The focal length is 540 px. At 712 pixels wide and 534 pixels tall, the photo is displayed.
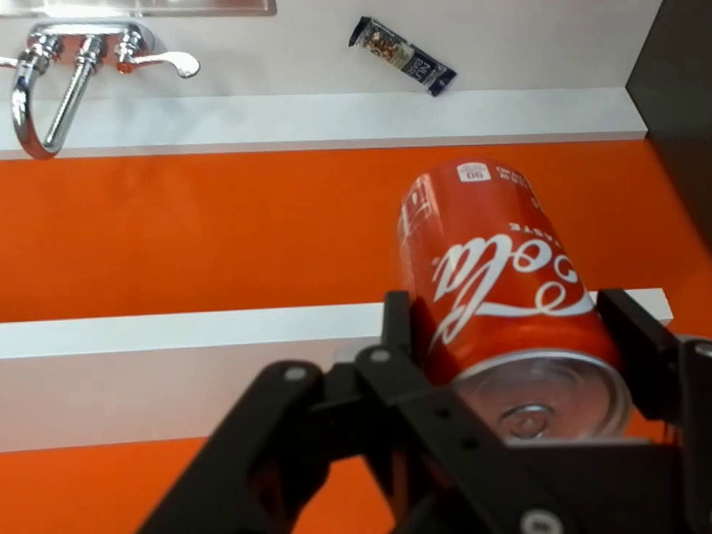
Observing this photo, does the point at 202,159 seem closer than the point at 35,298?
No

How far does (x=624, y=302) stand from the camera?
14.4cm

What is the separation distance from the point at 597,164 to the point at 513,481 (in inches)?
30.72

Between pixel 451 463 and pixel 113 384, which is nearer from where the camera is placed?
pixel 451 463

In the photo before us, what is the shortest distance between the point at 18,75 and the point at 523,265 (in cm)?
60.4

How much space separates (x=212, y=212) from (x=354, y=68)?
292 millimetres

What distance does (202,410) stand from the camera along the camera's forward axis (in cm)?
47.0

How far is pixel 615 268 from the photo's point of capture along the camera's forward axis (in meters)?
0.661

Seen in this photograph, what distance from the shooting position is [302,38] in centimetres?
75.1

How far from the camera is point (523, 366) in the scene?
0.127 m

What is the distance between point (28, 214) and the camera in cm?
71.8

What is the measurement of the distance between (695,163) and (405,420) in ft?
2.472

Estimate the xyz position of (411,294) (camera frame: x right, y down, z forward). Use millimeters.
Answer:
(17, 8, 162)

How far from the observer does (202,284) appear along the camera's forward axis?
656mm

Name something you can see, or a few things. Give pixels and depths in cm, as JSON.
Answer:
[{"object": "red cylindrical metal can", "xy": [509, 285], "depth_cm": 14.0}]

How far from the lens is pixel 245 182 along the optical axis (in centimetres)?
74.5

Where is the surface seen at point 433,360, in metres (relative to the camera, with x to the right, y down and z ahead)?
(0.020, 0.024, 0.138)
